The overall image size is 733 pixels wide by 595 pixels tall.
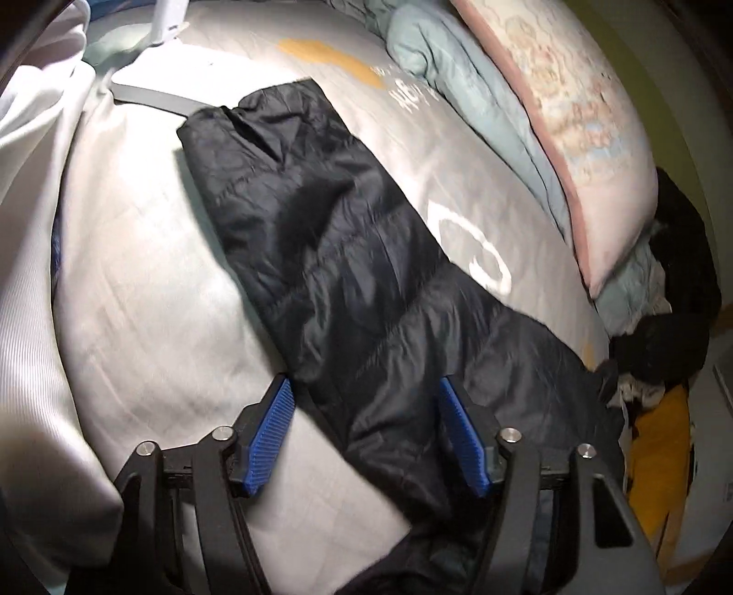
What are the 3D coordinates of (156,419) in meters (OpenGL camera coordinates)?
(-0.076, -0.041, -0.076)

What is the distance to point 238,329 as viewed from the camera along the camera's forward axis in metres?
0.10

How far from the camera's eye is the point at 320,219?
122mm

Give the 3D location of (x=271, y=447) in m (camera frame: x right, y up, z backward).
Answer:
(-0.031, -0.047, -0.081)

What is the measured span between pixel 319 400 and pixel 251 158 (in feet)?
0.36

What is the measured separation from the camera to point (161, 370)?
8.2 centimetres

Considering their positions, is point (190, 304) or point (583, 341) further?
point (583, 341)

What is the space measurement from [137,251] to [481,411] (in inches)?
5.82

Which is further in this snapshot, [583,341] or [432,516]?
[583,341]

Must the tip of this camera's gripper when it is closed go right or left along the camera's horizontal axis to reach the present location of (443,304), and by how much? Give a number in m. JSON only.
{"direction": "right", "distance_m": 0.042}

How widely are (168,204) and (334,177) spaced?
0.269 ft

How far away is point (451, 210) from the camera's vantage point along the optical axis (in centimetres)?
24.0

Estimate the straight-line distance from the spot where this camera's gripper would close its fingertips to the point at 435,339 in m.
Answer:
0.04

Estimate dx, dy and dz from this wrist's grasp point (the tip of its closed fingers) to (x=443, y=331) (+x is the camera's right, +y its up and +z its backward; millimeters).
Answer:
(40, 22, -8)

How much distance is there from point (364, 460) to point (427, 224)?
16.9cm

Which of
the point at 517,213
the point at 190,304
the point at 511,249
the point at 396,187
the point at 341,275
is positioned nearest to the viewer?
the point at 190,304

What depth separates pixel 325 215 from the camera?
12.4 centimetres

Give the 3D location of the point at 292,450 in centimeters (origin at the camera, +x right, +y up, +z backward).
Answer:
(-2.9, -5.9, -10.1)

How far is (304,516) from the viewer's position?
3.62 inches

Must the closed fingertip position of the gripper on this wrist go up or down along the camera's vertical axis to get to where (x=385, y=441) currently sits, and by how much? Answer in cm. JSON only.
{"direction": "down", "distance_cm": 2.4}

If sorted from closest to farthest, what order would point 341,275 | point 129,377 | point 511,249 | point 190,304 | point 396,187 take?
1. point 129,377
2. point 190,304
3. point 341,275
4. point 396,187
5. point 511,249

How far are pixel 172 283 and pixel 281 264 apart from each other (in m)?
0.05

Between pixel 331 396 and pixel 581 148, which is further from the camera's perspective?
pixel 581 148

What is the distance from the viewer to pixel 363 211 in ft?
0.45

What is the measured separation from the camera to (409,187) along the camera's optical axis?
20.9 centimetres

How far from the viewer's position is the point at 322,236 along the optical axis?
0.397 ft

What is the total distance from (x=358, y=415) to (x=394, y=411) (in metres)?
0.02
